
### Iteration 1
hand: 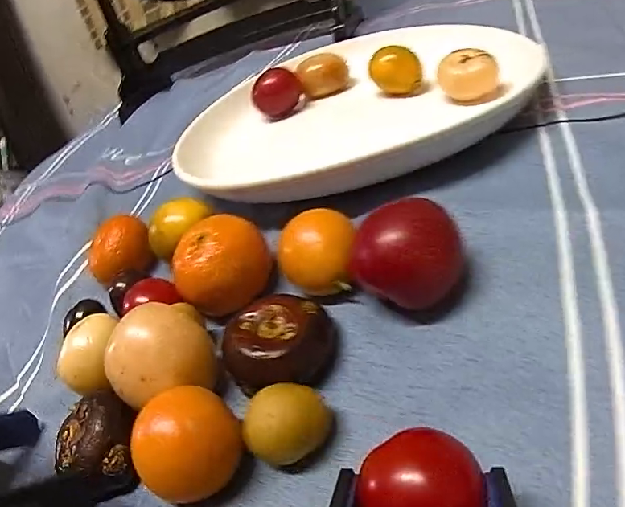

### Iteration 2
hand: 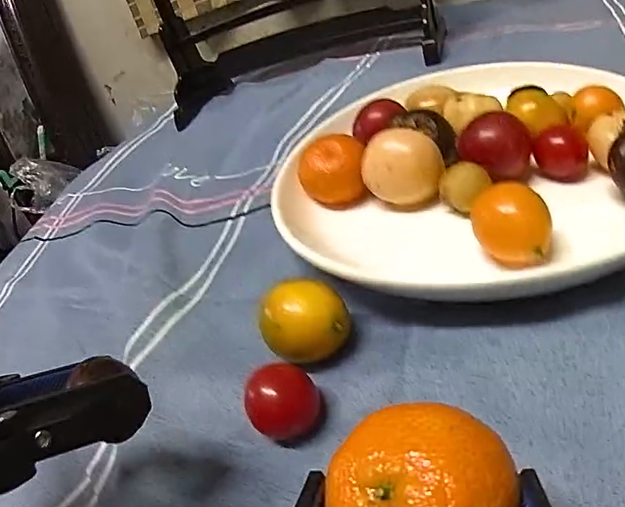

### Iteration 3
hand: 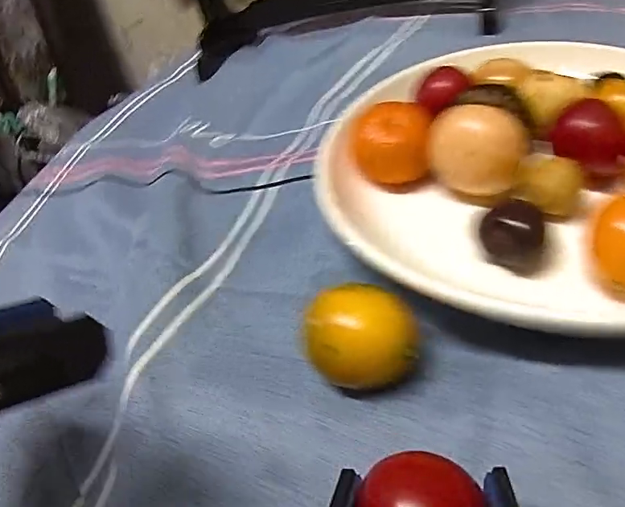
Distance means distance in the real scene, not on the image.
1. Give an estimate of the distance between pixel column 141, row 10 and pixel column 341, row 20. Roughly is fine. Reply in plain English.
Estimated: 1.20 metres.
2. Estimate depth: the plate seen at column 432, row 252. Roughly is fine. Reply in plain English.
That's 0.21 metres.
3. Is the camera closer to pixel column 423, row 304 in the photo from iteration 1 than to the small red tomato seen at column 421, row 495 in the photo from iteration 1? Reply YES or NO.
NO.
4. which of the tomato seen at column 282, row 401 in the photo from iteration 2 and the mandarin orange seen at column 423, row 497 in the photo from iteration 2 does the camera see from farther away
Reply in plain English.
The tomato.
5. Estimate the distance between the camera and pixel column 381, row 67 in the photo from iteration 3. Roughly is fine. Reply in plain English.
0.42 metres from the camera.
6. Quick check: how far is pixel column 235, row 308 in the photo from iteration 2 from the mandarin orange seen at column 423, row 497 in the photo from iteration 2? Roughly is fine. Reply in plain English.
Looks like 0.21 metres.
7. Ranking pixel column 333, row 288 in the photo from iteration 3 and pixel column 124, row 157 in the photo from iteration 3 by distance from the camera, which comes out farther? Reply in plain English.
I think pixel column 124, row 157 in the photo from iteration 3.
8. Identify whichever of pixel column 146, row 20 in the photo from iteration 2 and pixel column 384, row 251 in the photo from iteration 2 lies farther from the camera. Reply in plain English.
I think pixel column 146, row 20 in the photo from iteration 2.
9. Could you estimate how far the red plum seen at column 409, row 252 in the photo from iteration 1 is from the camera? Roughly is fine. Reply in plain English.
I'd say 0.17 metres.
